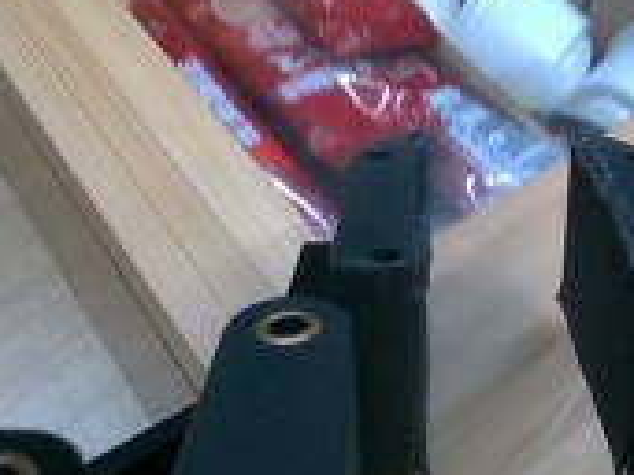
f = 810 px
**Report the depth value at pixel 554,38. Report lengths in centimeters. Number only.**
20.0

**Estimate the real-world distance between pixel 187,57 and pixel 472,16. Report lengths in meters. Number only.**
0.081

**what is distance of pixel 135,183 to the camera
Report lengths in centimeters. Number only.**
12.3

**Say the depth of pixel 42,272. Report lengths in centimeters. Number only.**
21.8

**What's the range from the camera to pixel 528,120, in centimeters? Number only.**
15.2

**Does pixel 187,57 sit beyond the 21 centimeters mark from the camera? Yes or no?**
no

